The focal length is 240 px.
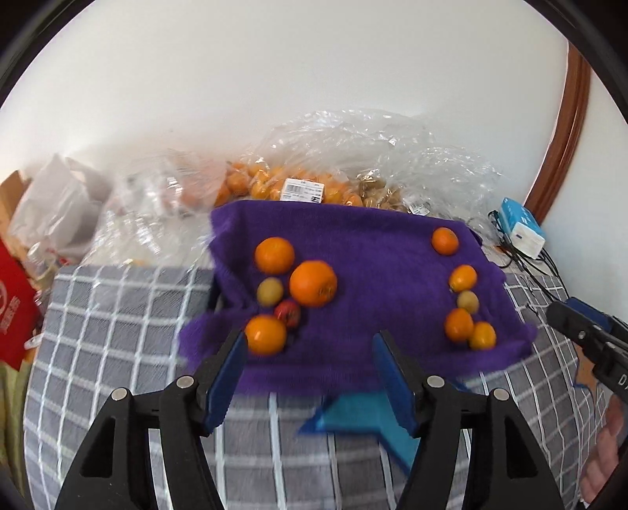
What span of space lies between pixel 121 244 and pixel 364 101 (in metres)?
0.414

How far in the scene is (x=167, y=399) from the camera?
0.060 meters

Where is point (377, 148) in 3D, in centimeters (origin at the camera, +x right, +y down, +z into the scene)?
(10.8, -20.0, 34.3)

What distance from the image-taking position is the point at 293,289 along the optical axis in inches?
8.18

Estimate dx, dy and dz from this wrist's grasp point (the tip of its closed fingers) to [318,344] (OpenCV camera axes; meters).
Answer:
(0.007, 0.026, 0.068)

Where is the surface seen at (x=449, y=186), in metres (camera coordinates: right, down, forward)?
(0.242, -0.149, 0.354)

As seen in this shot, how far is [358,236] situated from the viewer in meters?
0.301

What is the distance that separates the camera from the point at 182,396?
0.063 metres

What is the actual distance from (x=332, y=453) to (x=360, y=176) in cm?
36.0

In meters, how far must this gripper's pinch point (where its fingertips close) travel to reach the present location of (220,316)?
0.084

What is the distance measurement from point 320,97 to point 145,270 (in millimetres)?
356

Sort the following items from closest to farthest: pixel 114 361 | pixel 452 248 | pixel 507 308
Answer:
1. pixel 114 361
2. pixel 507 308
3. pixel 452 248

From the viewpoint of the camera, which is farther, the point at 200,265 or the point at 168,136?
the point at 168,136

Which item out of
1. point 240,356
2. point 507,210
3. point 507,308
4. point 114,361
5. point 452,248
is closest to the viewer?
point 240,356

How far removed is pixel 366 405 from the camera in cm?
17.1

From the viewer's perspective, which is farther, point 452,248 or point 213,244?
point 452,248

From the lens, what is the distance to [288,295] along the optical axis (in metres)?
0.226

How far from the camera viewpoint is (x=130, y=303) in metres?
0.197

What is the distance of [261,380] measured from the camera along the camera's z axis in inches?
5.79

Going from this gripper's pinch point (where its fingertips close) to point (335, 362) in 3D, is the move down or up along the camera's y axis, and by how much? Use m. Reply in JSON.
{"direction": "down", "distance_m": 0.039}

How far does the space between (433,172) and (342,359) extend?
0.334 m

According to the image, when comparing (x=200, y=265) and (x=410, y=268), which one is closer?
(x=200, y=265)

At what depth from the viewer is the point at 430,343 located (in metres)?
0.209

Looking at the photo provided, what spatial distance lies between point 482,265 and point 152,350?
0.389m

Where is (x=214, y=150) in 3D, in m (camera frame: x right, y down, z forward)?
(-0.169, -0.216, 0.363)

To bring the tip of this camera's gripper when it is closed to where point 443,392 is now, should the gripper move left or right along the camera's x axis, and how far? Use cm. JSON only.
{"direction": "right", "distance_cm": 4.5}

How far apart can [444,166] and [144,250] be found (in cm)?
45.5
